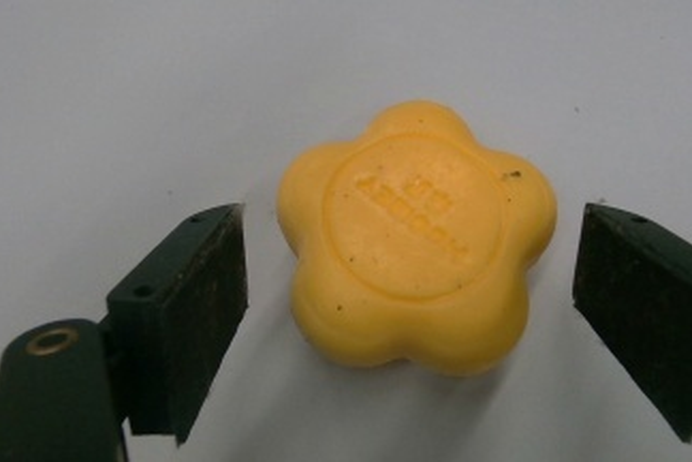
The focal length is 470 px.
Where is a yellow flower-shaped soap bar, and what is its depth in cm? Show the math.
Position in the image: (419, 210)
Edge pixels: (280, 223), (544, 247)
Span in the image = sqrt((544 - 280)**2 + (247 - 223)**2) = 265 px
True span ~ 6.0 cm
Distance = focal length * true span / span in the image = 470 * 6.0 / 265 = 10.6 cm
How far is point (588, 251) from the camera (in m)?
0.090
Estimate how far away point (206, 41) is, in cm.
16.7
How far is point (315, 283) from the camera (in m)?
0.096
